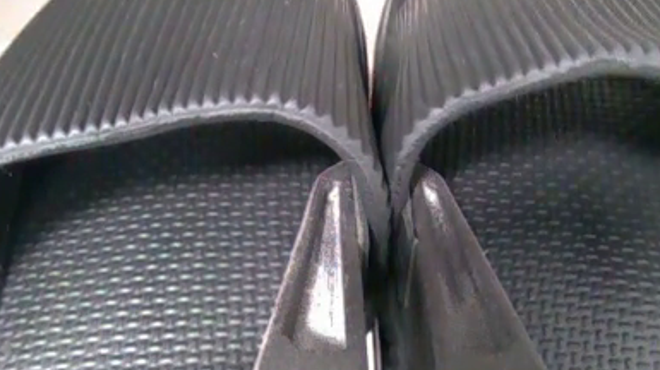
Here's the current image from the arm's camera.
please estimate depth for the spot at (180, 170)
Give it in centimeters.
14.1 cm
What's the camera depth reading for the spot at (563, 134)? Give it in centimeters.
14.6 cm
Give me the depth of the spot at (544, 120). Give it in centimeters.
14.6 cm
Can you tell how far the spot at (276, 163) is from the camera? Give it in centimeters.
14.2 cm
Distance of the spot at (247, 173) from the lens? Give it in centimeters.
14.3 cm
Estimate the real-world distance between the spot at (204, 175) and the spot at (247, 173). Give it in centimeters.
1.1 cm
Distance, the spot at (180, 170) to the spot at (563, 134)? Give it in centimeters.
9.9 cm
